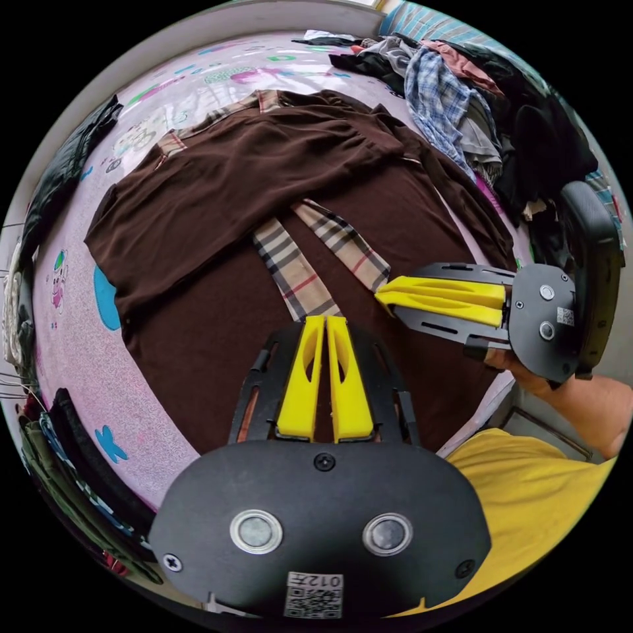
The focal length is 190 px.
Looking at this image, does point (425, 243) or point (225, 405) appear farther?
point (425, 243)

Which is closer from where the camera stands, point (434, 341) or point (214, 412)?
point (214, 412)

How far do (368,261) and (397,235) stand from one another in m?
0.069

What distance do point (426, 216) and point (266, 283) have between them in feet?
0.860

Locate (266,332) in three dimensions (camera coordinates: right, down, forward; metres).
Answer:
(-0.059, 0.013, 0.201)

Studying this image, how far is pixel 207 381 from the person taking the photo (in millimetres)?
191

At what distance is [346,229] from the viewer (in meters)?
0.202

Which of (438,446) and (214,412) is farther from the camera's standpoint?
(438,446)

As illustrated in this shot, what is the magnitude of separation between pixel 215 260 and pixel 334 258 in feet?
0.456

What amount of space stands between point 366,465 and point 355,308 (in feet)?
0.588

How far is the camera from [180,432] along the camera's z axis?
0.184m

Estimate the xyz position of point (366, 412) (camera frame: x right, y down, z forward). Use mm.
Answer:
(19, 36, 67)

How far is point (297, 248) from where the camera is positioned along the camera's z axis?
19.5cm

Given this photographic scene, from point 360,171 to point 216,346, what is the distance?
0.978ft

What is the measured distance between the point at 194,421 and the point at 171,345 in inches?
4.05

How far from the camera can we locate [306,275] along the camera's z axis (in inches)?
7.75

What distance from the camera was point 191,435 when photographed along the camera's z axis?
0.185 meters

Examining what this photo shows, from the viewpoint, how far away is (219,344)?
0.194 m

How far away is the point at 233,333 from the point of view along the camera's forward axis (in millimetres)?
196

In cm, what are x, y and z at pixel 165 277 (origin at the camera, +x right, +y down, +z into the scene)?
(-18.7, -5.2, 17.7)

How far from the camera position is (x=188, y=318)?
7.37 inches
